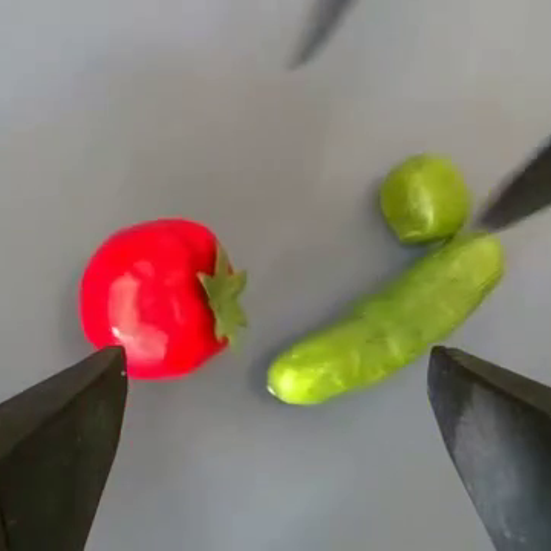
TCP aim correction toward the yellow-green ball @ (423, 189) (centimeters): 9.5 to the right and 0.9 up
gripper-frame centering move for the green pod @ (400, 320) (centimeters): 7.1 to the right and 4.7 down
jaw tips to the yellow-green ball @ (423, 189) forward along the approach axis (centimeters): 18.2
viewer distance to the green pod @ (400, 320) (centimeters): 24.6
